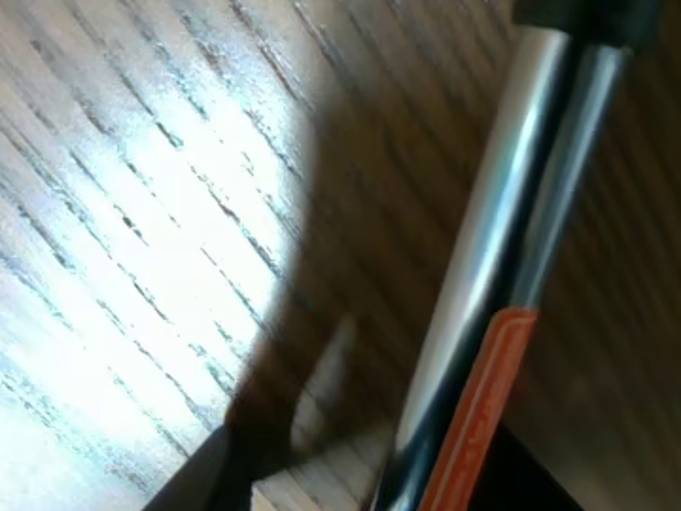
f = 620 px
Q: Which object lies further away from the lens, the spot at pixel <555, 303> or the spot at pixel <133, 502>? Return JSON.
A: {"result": "spot at pixel <133, 502>"}
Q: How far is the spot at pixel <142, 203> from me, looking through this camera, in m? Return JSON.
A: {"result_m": 0.085}
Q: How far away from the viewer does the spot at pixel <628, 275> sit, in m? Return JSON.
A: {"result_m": 0.082}
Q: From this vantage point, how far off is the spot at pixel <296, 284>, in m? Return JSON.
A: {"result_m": 0.088}
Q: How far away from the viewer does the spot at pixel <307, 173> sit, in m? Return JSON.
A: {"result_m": 0.080}
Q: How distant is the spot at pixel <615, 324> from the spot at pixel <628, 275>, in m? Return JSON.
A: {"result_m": 0.008}
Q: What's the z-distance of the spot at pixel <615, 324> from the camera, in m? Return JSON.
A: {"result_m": 0.086}
